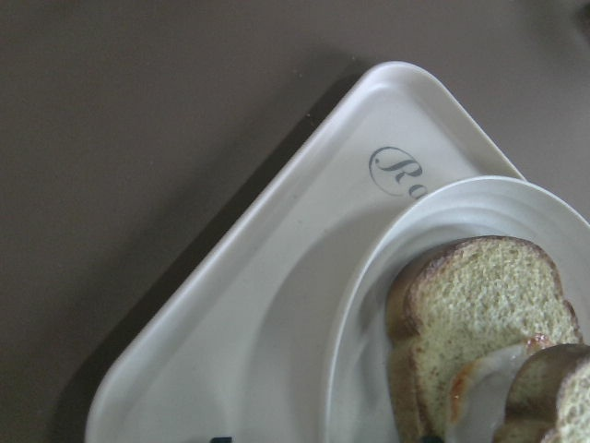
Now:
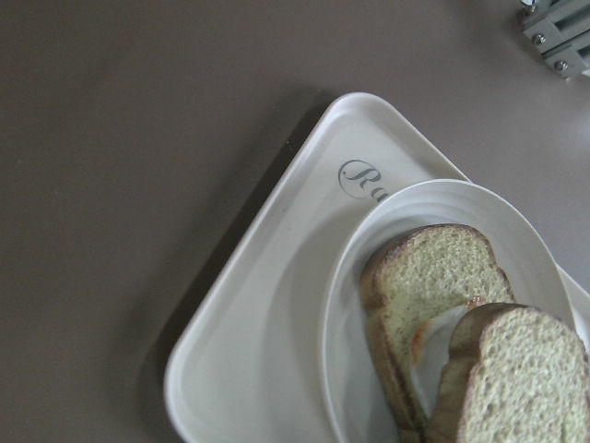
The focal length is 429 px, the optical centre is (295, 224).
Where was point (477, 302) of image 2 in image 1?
[541, 342]
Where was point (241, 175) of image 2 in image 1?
[243, 146]
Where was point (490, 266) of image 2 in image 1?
[556, 296]
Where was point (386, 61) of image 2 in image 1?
[436, 36]
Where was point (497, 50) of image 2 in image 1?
[564, 44]
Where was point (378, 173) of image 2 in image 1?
[419, 167]
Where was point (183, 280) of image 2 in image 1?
[151, 272]
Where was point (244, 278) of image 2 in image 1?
[235, 279]
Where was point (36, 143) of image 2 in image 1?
out of view
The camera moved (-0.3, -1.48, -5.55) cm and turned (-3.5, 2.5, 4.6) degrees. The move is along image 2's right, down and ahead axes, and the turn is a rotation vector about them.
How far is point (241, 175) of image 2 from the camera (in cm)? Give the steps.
Same point in image 1: (243, 146)
Lens distortion: small
With the camera's turn undone = (243, 146) rotated by (3.5, -2.5, -4.6) degrees = (216, 123)
Shift in y = 123 - 175 = -52 px
Pixels from centre = 123 - 224 = -101 px
Depth = (focal length * move down - pixels from centre * move ahead) / shift = (429 * (-1.48) - (-101) * (-5.55)) / (-52) = (-634.92 - 560.55) / (-52) = -1195.47 / (-52) = 23.0 cm
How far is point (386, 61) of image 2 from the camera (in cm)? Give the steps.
Same point in image 1: (436, 36)
Lens distortion: small
With the camera's turn undone = (436, 36) rotated by (3.5, -2.5, -4.6) degrees = (403, -4)
Shift in y = -4 - 61 = -65 px
Pixels from centre = -4 - 224 = -228 px
Depth = (focal length * move down - pixels from centre * move ahead) / shift = (429 * (-1.48) - (-228) * (-5.55)) / (-65) = (-634.92 - 1265.4) / (-65) = -1900.32 / (-65) = 29.2 cm
